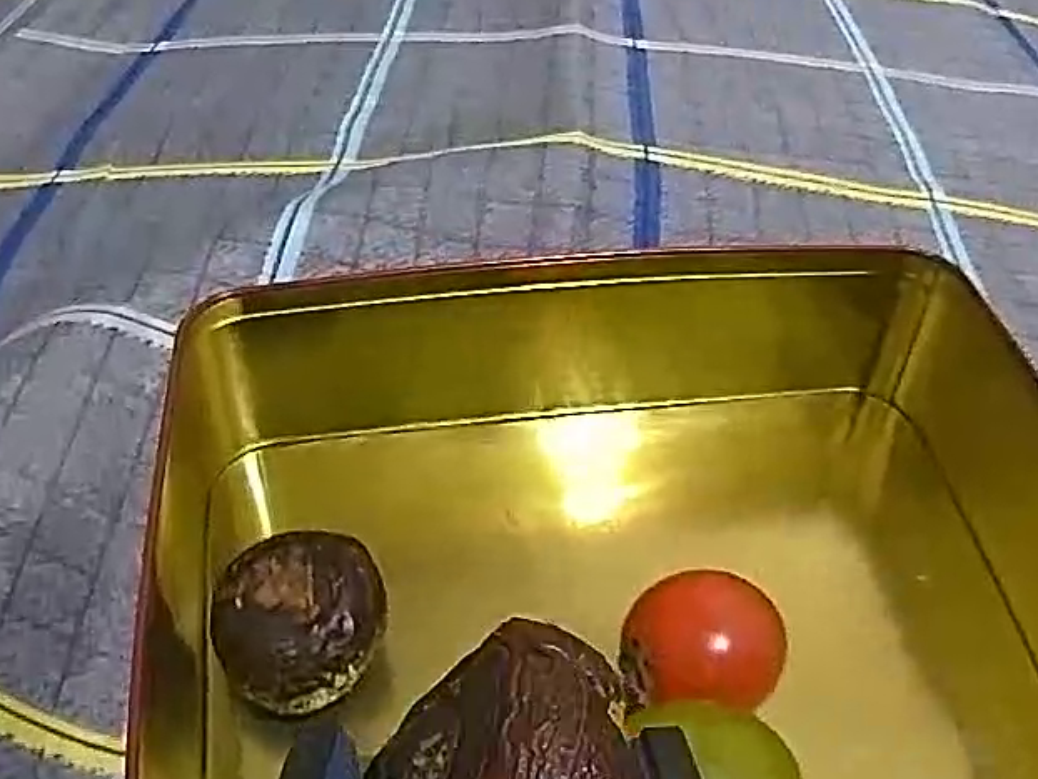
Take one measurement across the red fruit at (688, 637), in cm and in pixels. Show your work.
True size ≈ 3.0 cm
Opposite edges: (623, 633), (785, 644)
Size in pixels = √((785 - 623)² + (644 - 633)²) = 162 px
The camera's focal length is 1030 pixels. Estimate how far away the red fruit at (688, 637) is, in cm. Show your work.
Depth = focal length · true size / size in pixels = 1030 · 3.0 / 162 = 19.1 cm
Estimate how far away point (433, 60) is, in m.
0.384
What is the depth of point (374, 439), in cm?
24.0
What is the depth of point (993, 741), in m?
0.191
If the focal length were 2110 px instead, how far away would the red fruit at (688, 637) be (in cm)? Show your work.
Depth = focal length · true size / size in pixels = 2110 · 3.0 / 162 = 39.1 cm
